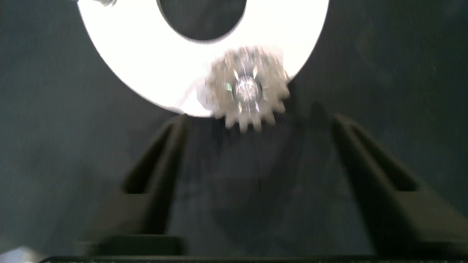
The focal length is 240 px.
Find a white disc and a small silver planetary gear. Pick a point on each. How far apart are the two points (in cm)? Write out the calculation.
White disc: at (159, 61), depth: about 14.2 cm
Small silver planetary gear: at (247, 79), depth: about 12.6 cm
Offset in the image plane: about 5.4 cm
Depth offset = 14.2 - 12.6 = 1.6 cm
Distance = sqrt(offset in the image plane^2 + depth offset^2) = sqrt(5.4^2 + 1.6^2) = 5.6 cm
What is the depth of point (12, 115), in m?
0.164
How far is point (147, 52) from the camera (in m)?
0.140
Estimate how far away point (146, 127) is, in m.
0.165
